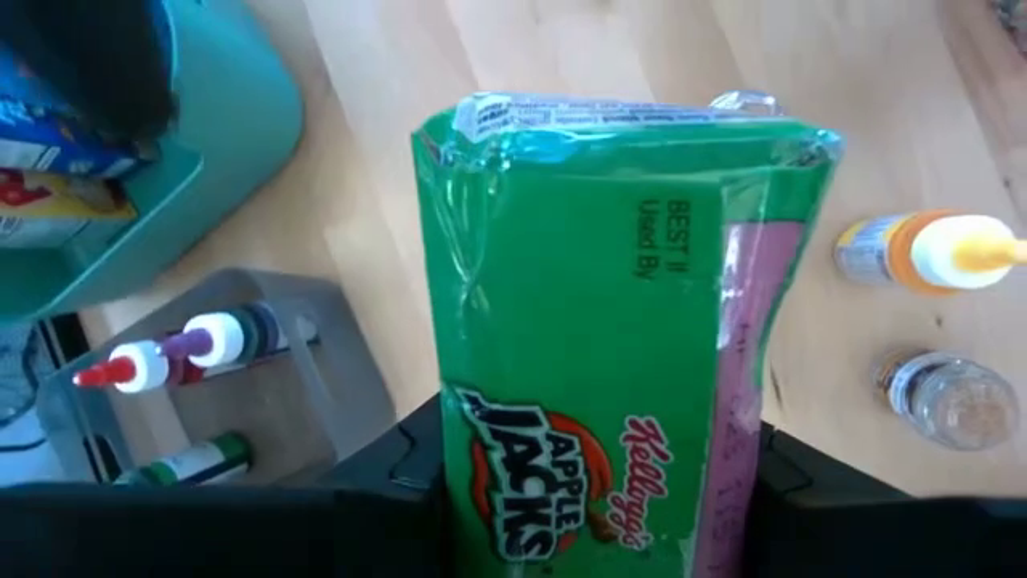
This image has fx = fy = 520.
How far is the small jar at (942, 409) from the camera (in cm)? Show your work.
Physical size: about 3.9 cm
Edge pixels: (930, 437), (965, 360)
Size in pixels = sqrt((965 - 930)^2 + (437 - 360)^2) = 85 px
Depth = focal length * physical size / size in pixels = 520 * 3.9 / 85 = 23.9 cm
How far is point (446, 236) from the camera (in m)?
0.05
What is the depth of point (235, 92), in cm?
28.4
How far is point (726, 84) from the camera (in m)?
0.29
